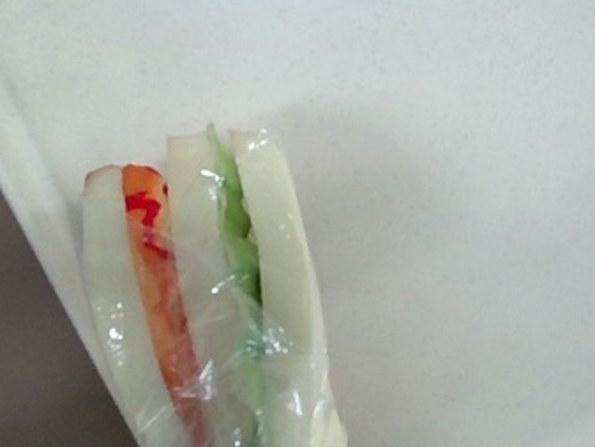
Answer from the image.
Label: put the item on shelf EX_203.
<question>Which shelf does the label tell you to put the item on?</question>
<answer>Shelf EX_203</answer>
<question>Say which is more distant from the camera: the point at (323, 262) or the point at (158, 446).</question>
<answer>The point at (323, 262)</answer>
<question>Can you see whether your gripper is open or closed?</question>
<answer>No, the gripper isn't in view.</answer>
<question>Based on this photo, what's the distance between the point at (22, 46) and the sandwich at (207, 311) in inches?</question>
<answer>4.1 inches</answer>
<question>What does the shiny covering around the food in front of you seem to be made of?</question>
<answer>It seems to be made of thin, clear plastic.</answer>
<question>How far back from the lens is the point at (22, 46) in inches?</question>
<answer>7.9 inches</answer>
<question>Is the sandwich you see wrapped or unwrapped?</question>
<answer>The sandwich is wrapped.</answer>
<question>What depth would a depth sensor at the camera report for the sandwich at (207, 311) in inches?</question>
<answer>5.8 inches</answer>
